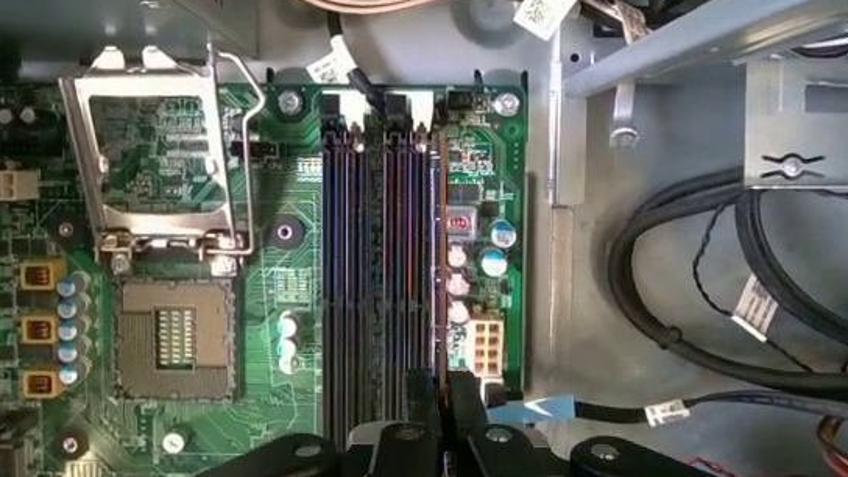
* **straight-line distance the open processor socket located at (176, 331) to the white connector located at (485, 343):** 4.1 inches
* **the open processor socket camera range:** 8.2 inches
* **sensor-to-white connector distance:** 7.8 inches
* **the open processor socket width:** 1.5 inches
